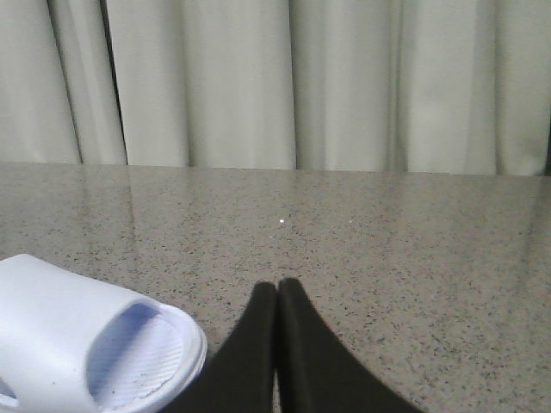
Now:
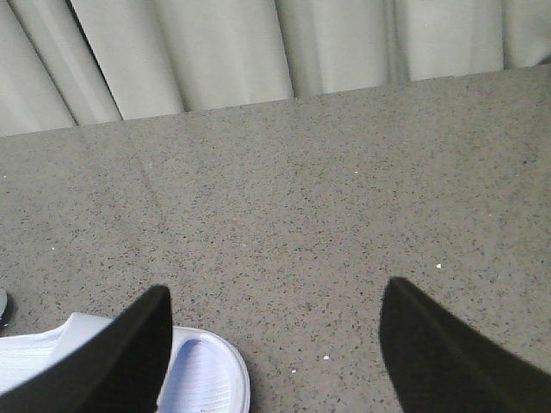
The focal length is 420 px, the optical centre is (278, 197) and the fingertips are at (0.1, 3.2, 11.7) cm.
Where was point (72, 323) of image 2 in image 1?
[18, 258]
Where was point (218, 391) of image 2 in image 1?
[167, 358]
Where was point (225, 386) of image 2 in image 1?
[177, 356]
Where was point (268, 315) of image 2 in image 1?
[238, 314]
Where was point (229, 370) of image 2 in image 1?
[185, 343]
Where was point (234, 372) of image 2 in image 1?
[188, 344]
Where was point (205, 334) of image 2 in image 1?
[167, 305]
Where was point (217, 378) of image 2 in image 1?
[170, 347]
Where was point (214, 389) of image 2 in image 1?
[164, 356]
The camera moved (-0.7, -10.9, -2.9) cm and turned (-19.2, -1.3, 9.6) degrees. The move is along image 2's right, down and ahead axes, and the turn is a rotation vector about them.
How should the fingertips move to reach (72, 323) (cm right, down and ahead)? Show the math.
In image 1: (18, 258)
Lens distortion: small
Corrected for the turn = (18, 258) rotated by (19.2, 1.3, -9.6) degrees = (35, 158)
Parallax in y = 158 − 323 = -165 px
Pixels from centre = 158 − 197 = -39 px
Depth = (focal length × move down − pixels from centre × move ahead) / parallax = (420 × (-10.9) − (-39) × (-2.9)) / (-165) = (-4578 − 113.1) / (-165) = -4691.1 / (-165) = 28.4 cm
Right of the camera ≈ -13.8 cm
Down from the camera ≈ 8.4 cm
Offset = (right, down, depth) − fingertips = (-13.8, 8.4, 28.4) − (0.1, 3.2, 11.7) = (-13.9, 5.2, 16.7) cm
Is that point where the fingertips would close? no
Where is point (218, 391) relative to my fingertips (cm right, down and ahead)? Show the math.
In image 1: (167, 358)
Lens distortion: small
Corrected for the turn = (167, 358) rotated by (19.2, 1.3, -9.6) degrees = (200, 224)
Parallax in y = 224 − 391 = -167 px
Pixels from centre = 224 − 197 = 27 px
Depth = (focal length × move down − pixels from centre × move ahead) / parallax = (420 × (-10.9) − 27 × (-2.9)) / (-167) = (-4578 − (-78.3)) / (-167) = -4499.7 / (-167) = 26.9 cm
Right of the camera = (x − centre x) × depth / focal length = (218 − 278) × 26.9 / 420 = -3.8 cm
Down from the camera = (y − centre y) × depth / focal length = (391 − 197) × 26.9 / 420 = 12.4 cm
Offset = (right, down, depth) − fingertips = (-3.8, 12.4, 26.9) − (0.1, 3.2, 11.7) = (-3.9, 9.2, 15.2) cm
Is that point where the fingertips would close? no
